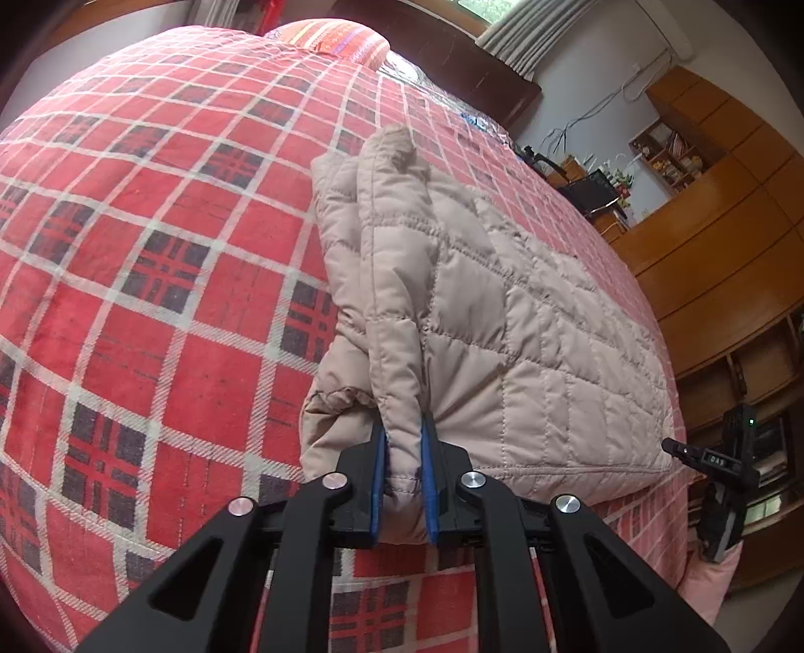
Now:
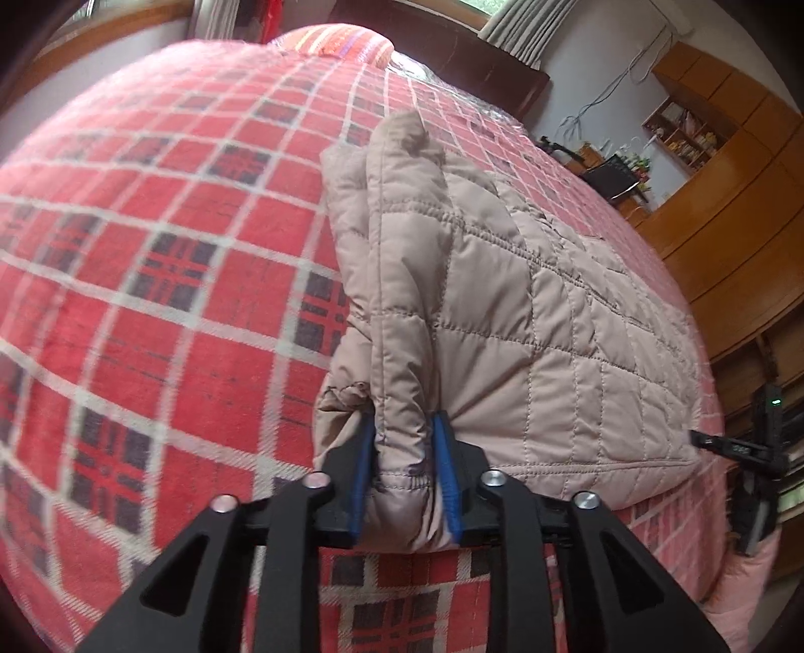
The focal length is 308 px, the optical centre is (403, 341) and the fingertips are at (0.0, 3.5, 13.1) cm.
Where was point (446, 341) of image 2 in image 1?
[435, 345]
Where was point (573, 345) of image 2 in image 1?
[541, 357]
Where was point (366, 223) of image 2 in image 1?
[357, 236]
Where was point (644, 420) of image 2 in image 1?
[609, 428]
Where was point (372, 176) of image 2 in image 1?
[363, 189]
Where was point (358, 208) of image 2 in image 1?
[348, 221]
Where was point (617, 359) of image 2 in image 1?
[581, 372]
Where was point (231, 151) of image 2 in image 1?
[225, 150]
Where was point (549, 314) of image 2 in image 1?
[521, 328]
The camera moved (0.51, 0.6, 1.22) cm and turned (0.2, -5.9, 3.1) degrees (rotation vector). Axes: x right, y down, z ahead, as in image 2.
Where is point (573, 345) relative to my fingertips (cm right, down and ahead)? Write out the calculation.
Match in image 1: (541, 357)
Lens distortion: too large to triangulate
Depth ≈ 14.8 cm
Right of the camera ≈ 9.2 cm
Down from the camera ≈ 0.3 cm
Offset = (right, down, depth) − fingertips = (9.2, 0.3, 14.8) − (0.0, 3.5, 13.1) = (9.2, -3.2, 1.7) cm
Is that point where the fingertips would close? no
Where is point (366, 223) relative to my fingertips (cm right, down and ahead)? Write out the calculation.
Match in image 1: (357, 236)
Lens distortion: too large to triangulate
Depth ≈ 14.5 cm
Right of the camera ≈ -1.8 cm
Down from the camera ≈ -5.9 cm
Offset = (right, down, depth) − fingertips = (-1.8, -5.9, 14.5) − (0.0, 3.5, 13.1) = (-1.8, -9.4, 1.4) cm
Is that point where the fingertips would close? no
